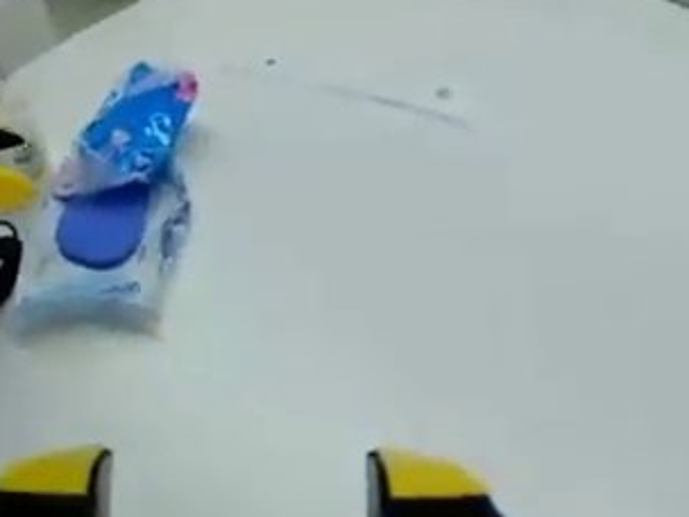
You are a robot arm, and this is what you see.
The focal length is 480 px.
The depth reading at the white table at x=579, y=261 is 27 cm.
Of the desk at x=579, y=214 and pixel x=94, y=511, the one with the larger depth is the desk at x=579, y=214.
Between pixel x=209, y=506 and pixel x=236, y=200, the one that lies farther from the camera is pixel x=236, y=200.
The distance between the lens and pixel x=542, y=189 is 32 cm.
